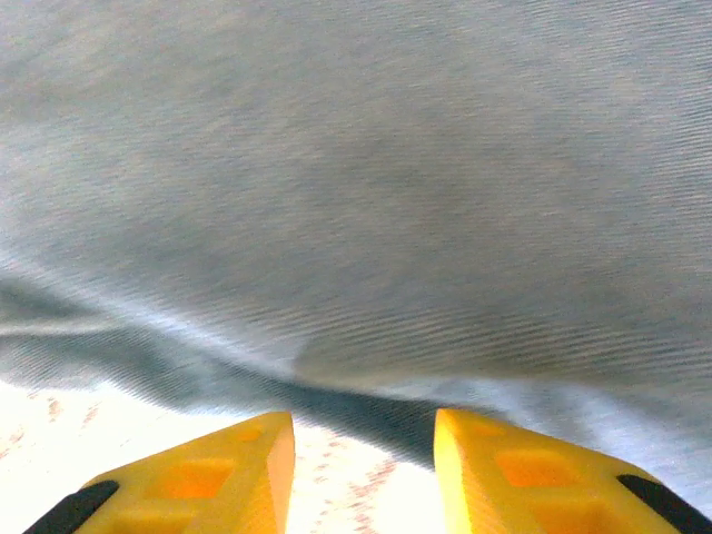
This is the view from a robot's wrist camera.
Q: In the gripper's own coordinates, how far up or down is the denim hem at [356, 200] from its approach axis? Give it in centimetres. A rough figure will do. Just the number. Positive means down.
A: -4
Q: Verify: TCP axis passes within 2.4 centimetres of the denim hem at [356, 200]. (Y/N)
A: N
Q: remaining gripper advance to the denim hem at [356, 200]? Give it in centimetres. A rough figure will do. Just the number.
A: 5
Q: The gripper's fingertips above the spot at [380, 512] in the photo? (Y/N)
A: Y
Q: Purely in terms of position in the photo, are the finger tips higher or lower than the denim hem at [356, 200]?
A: lower
